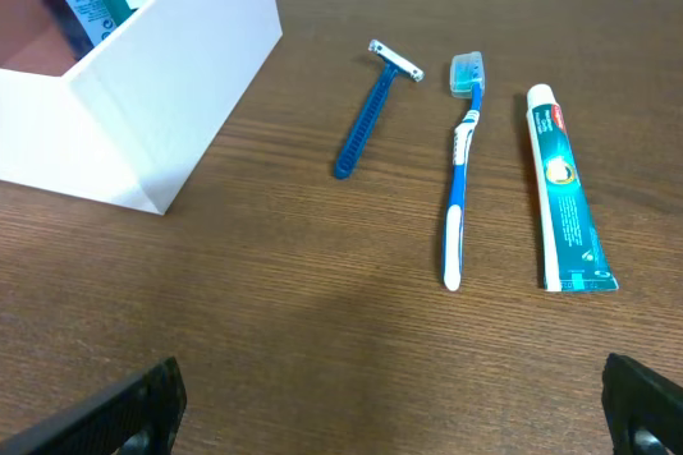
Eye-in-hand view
Prompt: how far to strafe and how far to raise or lower to aim at the toothbrush seen at (468,64)
1: right 60 millimeters, down 55 millimeters
2: left 60 millimeters, down 55 millimeters
3: right 60 millimeters, up 55 millimeters
4: left 60 millimeters, up 55 millimeters
Response: 3: right 60 millimeters, up 55 millimeters

Prompt: how far to strafe and how far to raise or lower to aim at the blue disposable razor seen at (397,64)
1: right 8 millimeters, down 55 millimeters
2: right 8 millimeters, up 55 millimeters
Response: 2: right 8 millimeters, up 55 millimeters

Prompt: Report the depth value at the blue disposable razor seen at (397,64).
1: 136 millimeters
2: 297 millimeters
Response: 2: 297 millimeters

Prompt: need to line the fingers up with the toothpaste tube seen at (576,266), which way, left or right?
1: left
2: right
Response: 2: right

Prompt: By how much should the gripper move forward to bring its tips level with the toothbrush seen at (468,64)?
1: 250 millimeters
2: 500 millimeters
3: 125 millimeters
Response: 1: 250 millimeters

Prompt: For this image, determine the depth of the toothpaste tube seen at (576,266).
1: 211 millimeters
2: 99 millimeters
Response: 1: 211 millimeters

